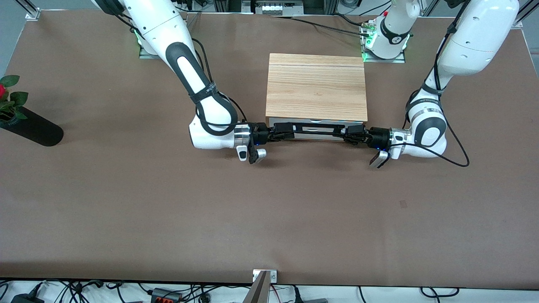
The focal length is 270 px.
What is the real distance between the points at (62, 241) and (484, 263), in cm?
152.5
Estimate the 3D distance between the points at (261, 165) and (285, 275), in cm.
41.3
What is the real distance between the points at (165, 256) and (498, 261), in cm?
119.5
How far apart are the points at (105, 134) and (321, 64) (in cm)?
91.7
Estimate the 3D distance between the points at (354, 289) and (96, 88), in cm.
133.0
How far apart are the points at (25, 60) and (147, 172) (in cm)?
83.4
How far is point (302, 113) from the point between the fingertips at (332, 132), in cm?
12.8
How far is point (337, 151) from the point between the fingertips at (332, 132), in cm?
17.3
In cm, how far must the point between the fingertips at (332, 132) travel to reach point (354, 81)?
19.9
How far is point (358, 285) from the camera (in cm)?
95.8
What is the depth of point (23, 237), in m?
1.014
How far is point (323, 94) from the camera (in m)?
0.959
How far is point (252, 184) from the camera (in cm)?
107.4
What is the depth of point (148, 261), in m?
0.982
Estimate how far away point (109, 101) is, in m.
1.196
